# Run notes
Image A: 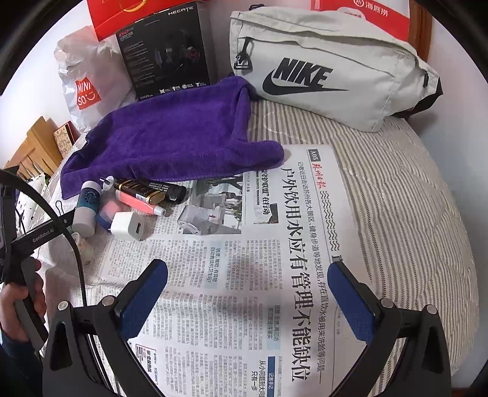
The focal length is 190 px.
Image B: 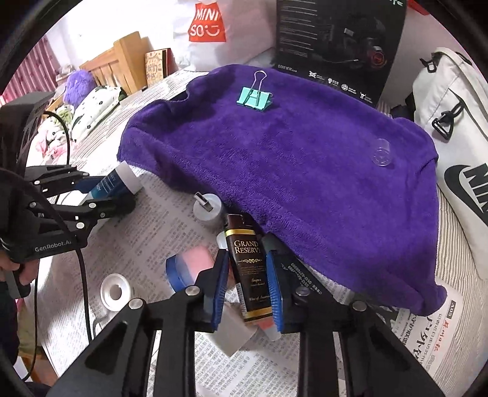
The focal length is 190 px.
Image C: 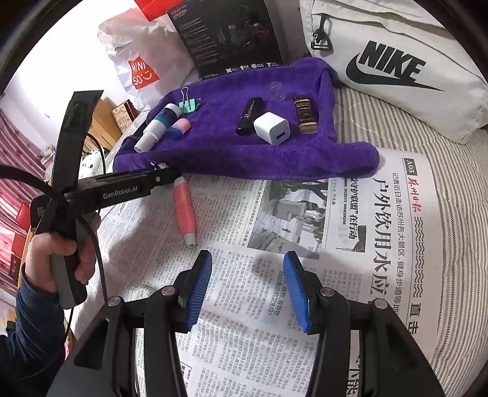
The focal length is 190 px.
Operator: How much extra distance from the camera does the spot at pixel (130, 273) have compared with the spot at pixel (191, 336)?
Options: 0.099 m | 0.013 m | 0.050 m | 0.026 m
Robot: 0.050 m
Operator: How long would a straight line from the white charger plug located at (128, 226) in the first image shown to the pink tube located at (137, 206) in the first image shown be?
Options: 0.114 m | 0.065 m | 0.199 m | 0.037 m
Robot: 0.037 m
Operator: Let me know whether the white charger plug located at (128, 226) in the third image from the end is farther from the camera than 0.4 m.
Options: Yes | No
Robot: No
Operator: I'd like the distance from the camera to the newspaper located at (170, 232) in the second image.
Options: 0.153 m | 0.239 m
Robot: 0.153 m
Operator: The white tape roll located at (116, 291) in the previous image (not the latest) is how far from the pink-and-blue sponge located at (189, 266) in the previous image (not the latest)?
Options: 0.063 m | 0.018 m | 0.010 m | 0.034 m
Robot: 0.063 m
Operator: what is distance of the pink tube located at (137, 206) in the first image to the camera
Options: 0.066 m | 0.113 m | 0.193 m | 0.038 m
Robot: 0.193 m
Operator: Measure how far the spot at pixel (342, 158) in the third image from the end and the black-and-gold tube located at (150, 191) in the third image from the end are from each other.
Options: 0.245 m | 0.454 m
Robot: 0.245 m
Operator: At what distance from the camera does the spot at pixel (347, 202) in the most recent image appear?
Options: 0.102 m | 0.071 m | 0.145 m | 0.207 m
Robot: 0.145 m
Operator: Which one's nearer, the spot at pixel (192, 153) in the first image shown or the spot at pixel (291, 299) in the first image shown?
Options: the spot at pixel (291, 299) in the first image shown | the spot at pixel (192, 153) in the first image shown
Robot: the spot at pixel (291, 299) in the first image shown
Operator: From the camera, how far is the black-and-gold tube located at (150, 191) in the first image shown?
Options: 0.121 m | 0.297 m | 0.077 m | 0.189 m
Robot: 0.189 m
